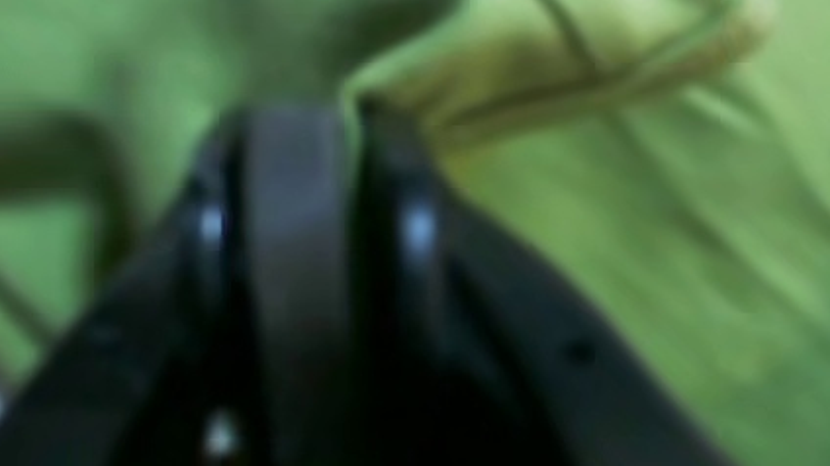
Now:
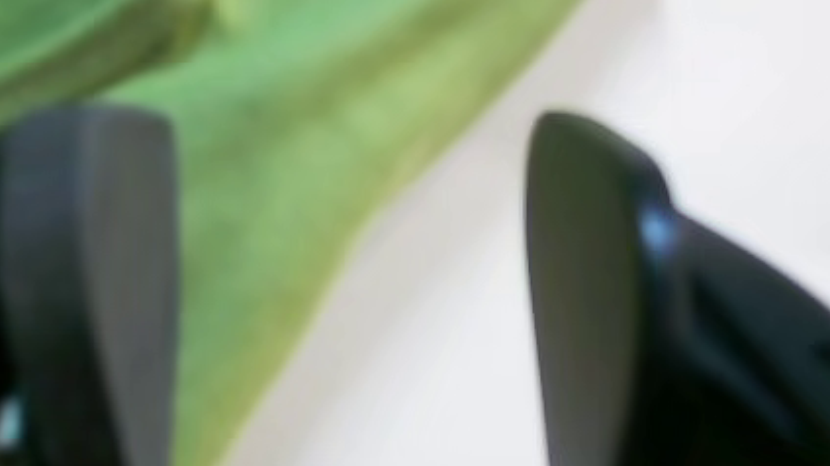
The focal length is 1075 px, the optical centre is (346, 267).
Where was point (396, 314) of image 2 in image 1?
out of view
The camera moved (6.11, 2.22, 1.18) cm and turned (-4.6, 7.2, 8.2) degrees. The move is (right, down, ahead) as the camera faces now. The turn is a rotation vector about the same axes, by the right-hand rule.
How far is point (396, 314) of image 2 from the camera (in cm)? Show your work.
In image 1: out of view, so can't triangulate
Depth ≈ 20.8 cm
